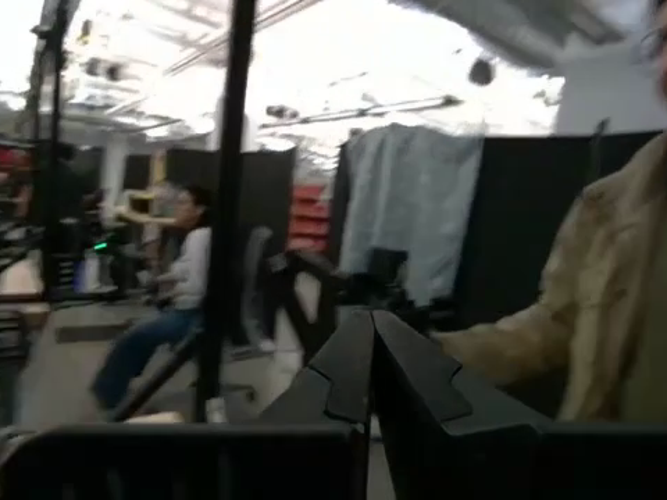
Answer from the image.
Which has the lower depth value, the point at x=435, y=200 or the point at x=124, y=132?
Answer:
point at x=435, y=200
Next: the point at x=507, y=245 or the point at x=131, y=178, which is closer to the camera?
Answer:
point at x=507, y=245
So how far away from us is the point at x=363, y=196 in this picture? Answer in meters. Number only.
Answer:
2.55
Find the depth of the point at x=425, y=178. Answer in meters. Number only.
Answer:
2.32
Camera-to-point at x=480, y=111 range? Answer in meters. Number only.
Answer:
3.32
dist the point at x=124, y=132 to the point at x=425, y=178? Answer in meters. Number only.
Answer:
3.44
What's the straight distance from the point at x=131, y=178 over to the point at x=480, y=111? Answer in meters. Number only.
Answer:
3.36
